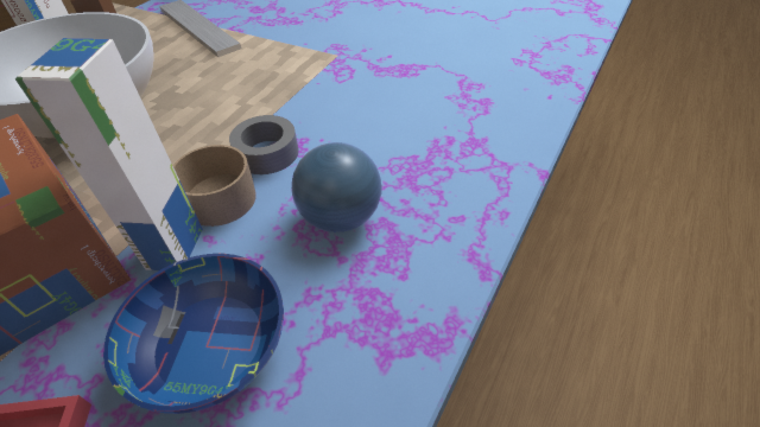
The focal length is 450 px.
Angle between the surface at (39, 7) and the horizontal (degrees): 90
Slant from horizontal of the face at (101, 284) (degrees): 90
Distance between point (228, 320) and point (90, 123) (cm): 12
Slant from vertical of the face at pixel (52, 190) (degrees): 90
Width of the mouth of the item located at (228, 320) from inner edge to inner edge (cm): 8
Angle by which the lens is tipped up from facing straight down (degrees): 43
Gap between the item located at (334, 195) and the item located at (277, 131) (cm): 4
